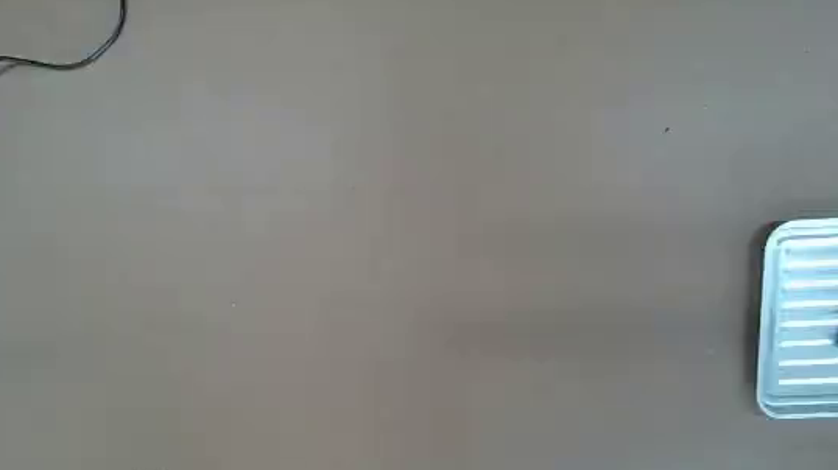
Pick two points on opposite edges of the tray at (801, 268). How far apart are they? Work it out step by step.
Real span ≈ 19.9 cm
Edge pixels: (816, 218), (816, 417)
Span in the image = 417 − 218 = 199 px
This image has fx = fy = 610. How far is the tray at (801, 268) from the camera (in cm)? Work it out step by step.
Depth = focal length × real span ÷ span in the image = 610 × 19.9 ÷ 199 = 61.0 cm
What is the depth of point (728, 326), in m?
0.597
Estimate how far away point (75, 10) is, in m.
0.566
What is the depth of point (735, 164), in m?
0.570
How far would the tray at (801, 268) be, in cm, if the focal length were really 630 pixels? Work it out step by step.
Depth = focal length × real span ÷ span in the image = 630 × 19.9 ÷ 199 = 63.0 cm
